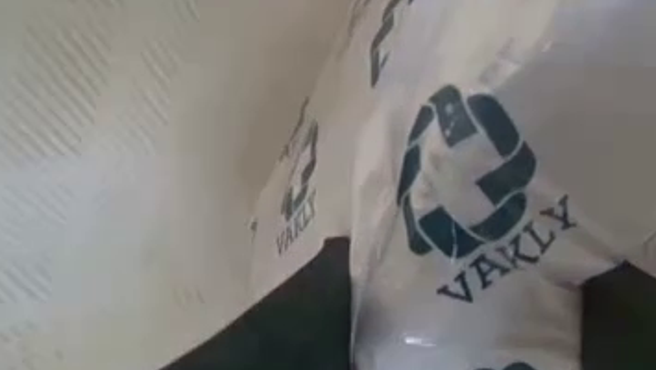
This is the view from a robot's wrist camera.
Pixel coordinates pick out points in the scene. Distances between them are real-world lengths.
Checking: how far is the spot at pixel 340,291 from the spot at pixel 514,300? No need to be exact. 1 inch
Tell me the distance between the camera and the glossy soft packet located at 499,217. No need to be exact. 3 inches
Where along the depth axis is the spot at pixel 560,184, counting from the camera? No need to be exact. 3 inches
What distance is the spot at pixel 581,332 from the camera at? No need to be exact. 3 inches
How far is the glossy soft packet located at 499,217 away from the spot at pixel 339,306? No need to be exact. 1 inch
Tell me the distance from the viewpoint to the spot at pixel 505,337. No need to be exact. 3 inches
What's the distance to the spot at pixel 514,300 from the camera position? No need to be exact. 3 inches
